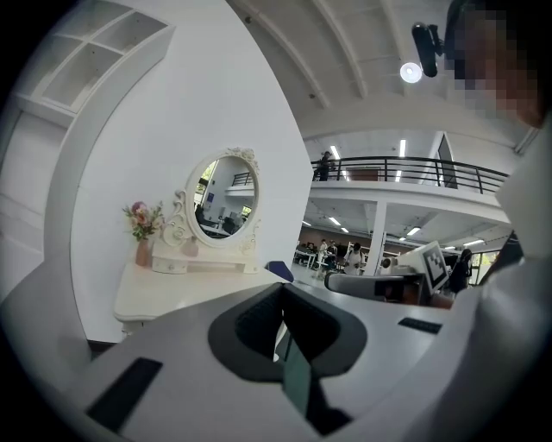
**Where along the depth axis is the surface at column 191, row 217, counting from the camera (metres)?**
Close to 0.657 metres.

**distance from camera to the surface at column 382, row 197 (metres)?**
About 2.471 metres.

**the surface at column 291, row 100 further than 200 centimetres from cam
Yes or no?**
Yes.

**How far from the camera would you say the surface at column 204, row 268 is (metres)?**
Depth: 0.682 metres.

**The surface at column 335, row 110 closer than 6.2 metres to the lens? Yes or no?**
Yes.

